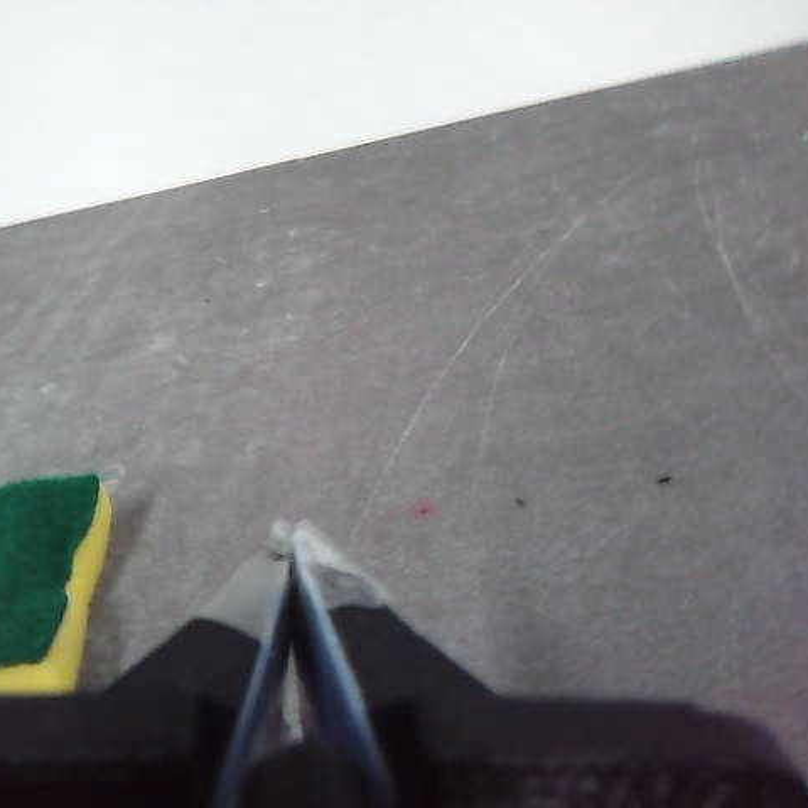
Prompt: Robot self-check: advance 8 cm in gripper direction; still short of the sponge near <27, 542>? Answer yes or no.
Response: yes

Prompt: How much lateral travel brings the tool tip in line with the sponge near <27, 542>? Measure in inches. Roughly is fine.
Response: left: 4 in

